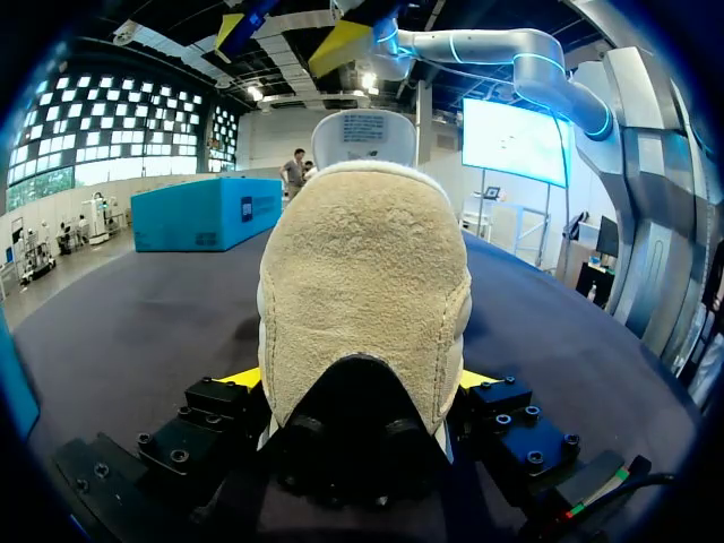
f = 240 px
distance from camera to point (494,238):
135.9 in
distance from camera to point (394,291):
2.5 in
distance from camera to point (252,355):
6.1 in
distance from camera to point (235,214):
16.8 in
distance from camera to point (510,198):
122.6 in
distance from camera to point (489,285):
12.1 in
